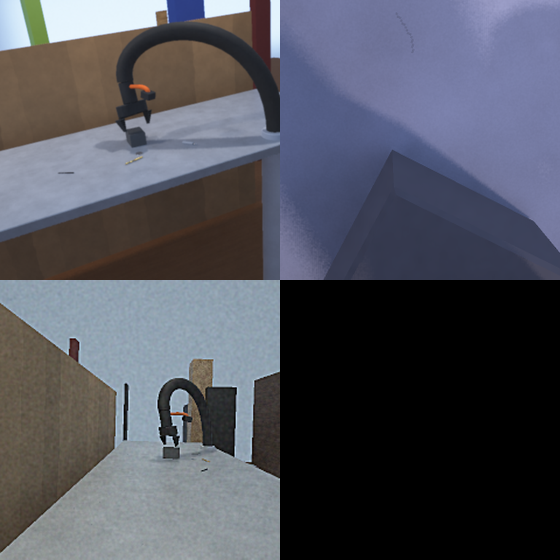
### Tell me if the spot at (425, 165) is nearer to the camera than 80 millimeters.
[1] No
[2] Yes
1

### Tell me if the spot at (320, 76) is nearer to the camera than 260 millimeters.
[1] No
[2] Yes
2

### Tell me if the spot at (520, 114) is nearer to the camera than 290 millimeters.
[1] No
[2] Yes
2

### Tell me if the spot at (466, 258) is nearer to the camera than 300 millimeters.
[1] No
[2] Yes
2

